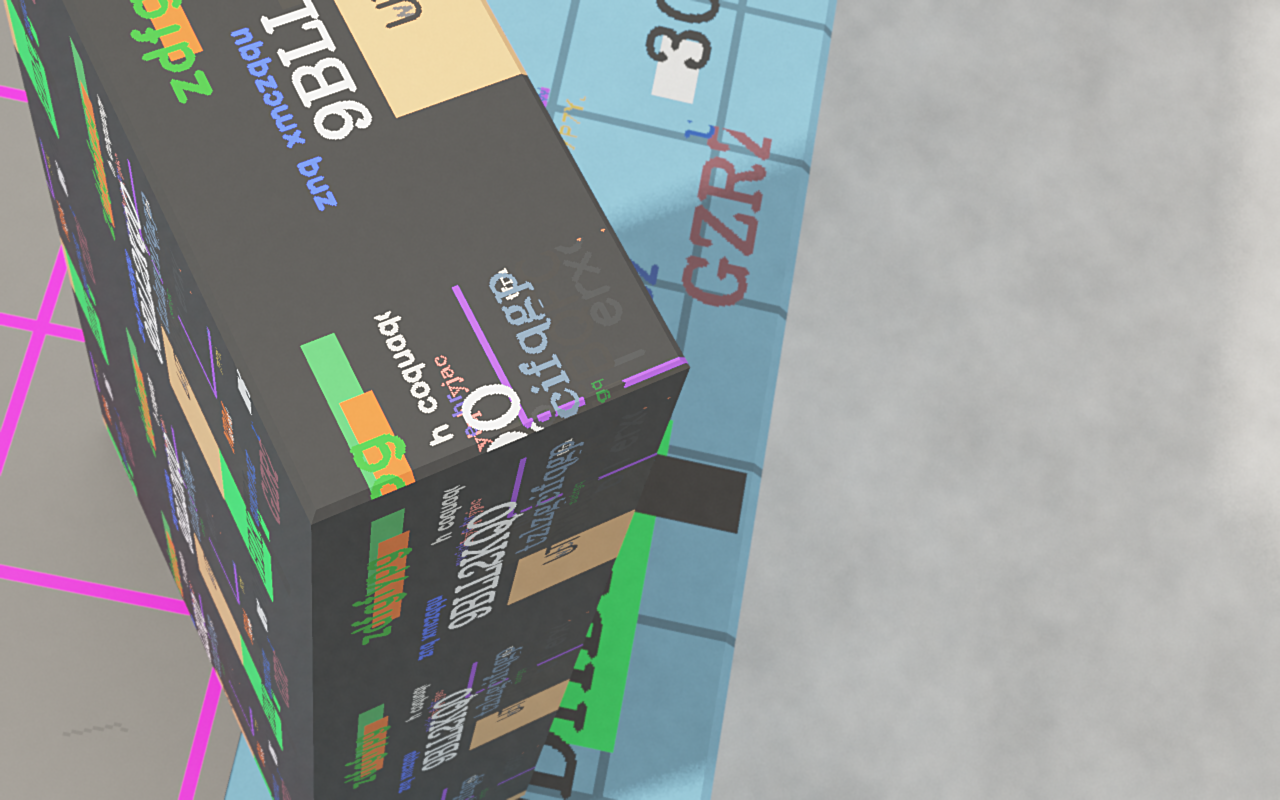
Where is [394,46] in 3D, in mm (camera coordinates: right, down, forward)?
(-23, -34, 195)

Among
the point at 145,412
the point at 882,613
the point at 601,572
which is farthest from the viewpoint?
the point at 882,613

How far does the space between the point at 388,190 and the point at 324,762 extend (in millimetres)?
91

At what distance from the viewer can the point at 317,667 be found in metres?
0.21

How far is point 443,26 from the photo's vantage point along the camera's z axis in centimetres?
19.7

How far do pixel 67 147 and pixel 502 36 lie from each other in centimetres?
6.7

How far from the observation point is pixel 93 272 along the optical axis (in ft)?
0.88

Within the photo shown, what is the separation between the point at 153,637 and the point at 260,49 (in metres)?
0.17

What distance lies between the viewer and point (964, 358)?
1.10m

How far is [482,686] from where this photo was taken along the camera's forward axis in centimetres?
25.6

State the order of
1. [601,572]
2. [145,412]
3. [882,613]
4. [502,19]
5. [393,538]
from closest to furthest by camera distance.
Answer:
1. [393,538]
2. [601,572]
3. [145,412]
4. [502,19]
5. [882,613]

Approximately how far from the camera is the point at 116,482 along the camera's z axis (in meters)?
0.35

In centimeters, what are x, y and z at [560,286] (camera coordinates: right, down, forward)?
(-0.7, -1.0, 18.7)

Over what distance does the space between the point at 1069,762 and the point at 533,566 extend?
2.756 ft

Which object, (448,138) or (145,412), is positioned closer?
(448,138)

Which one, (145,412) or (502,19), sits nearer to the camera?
(145,412)

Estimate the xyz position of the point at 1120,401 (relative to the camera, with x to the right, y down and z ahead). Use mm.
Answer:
(259, 1, 1101)

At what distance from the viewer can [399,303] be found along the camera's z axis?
0.18 m

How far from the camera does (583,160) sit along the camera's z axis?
38.9cm

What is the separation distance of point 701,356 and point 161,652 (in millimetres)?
110

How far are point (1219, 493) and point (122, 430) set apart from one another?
85.9 centimetres

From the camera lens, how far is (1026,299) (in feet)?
3.67
